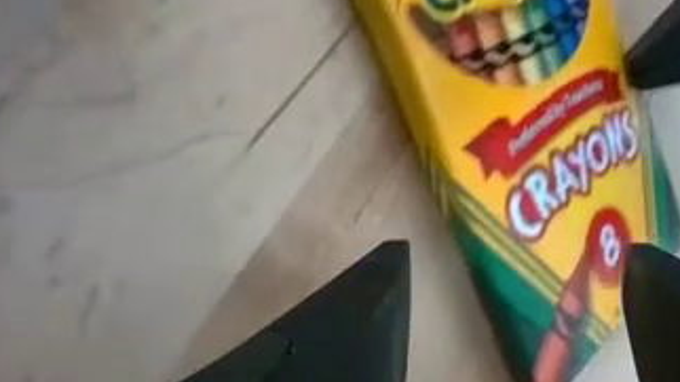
The real-world distance between the point at (182, 81) and the point at (431, 79) is approximately 4 centimeters.
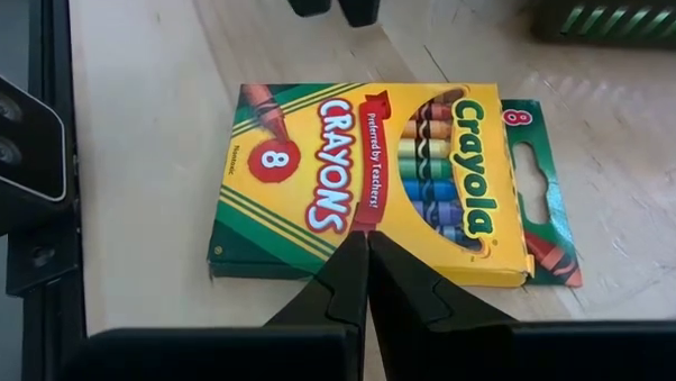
The real-world distance between the point at (263, 196) and the point at (567, 298) is approximately 10 centimeters.
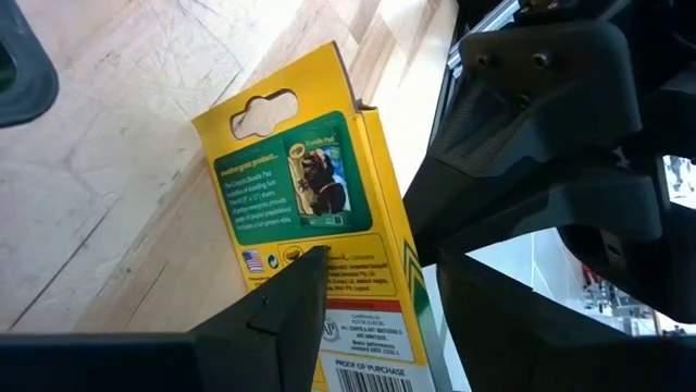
The real-world distance between the point at (124, 289) and the point at (510, 329) is approximately 11 centimeters.
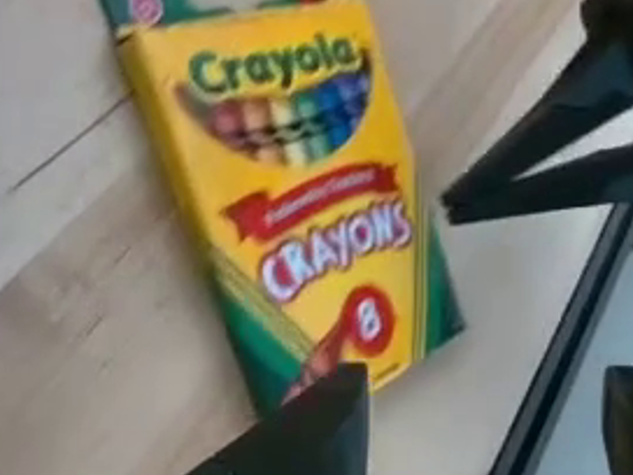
The real-world distance between the point at (154, 280) and the point at (145, 75) is approximately 4 centimeters.
